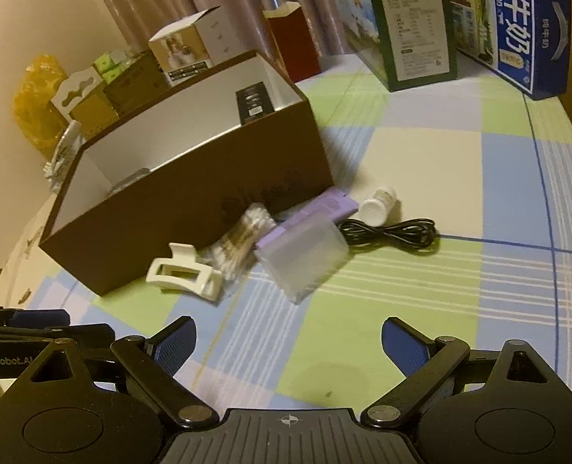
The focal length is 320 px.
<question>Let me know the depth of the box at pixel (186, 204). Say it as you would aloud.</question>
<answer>three hundred twenty millimetres</answer>
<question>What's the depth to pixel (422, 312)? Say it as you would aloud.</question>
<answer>two hundred forty millimetres</answer>
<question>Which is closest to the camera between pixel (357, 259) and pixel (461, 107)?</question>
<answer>pixel (357, 259)</answer>
